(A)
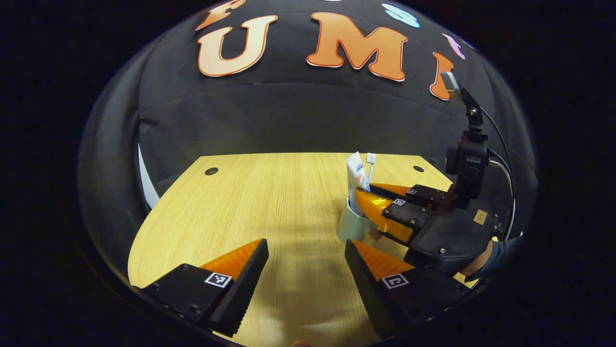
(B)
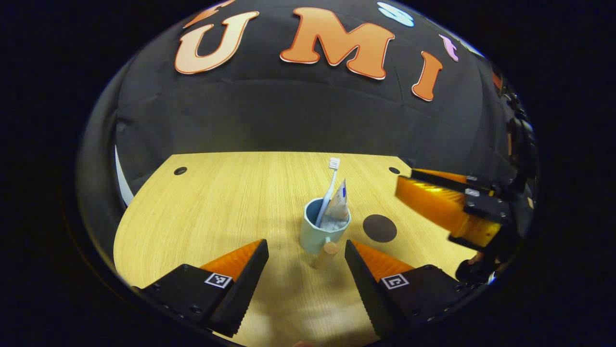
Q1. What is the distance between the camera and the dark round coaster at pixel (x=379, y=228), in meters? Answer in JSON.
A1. {"estimate_m": 0.336}

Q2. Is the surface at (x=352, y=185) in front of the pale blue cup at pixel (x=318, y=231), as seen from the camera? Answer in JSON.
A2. {"estimate": false}

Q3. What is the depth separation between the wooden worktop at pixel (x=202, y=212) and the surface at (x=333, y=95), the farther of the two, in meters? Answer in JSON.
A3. {"estimate_m": 0.152}

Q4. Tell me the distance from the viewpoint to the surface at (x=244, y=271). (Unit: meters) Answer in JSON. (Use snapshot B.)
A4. {"estimate_m": 0.086}

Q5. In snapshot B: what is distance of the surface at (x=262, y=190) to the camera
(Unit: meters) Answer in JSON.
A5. {"estimate_m": 0.423}

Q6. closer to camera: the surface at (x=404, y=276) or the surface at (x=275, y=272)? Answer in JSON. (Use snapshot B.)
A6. {"estimate": "surface at (x=404, y=276)"}

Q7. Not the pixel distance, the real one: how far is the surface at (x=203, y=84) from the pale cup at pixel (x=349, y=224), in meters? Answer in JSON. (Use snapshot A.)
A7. {"estimate_m": 0.713}

